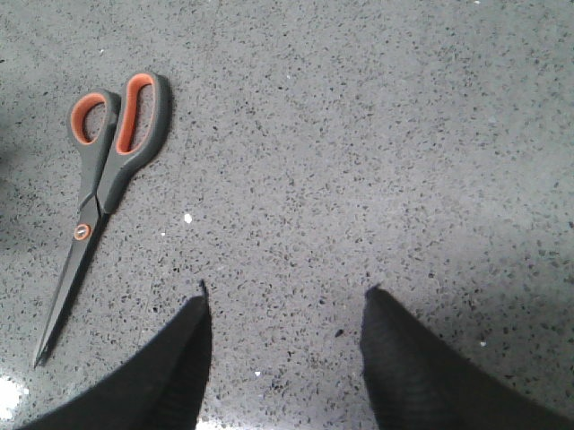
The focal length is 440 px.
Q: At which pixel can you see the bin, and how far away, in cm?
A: I don't see any bin in this image.
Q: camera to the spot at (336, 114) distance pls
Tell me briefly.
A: Maybe 26.7 cm.
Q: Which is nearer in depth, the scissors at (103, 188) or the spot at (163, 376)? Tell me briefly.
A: The closer one is the spot at (163, 376).
